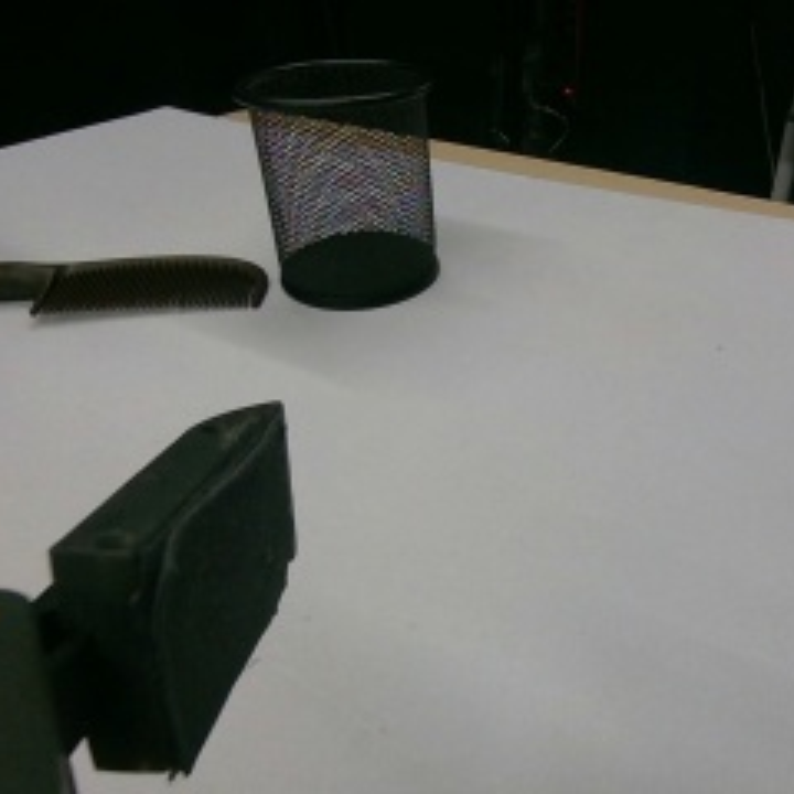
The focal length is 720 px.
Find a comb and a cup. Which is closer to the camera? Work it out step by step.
Comb: pixel (140, 282), depth ≈ 36.3 cm
Cup: pixel (335, 107), depth ≈ 29.3 cm
Compare the depths: 29.3 < 36.3
Closer to the camera: cup
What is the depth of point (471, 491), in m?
0.247
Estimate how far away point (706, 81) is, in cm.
171.3
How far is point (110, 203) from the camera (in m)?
0.466
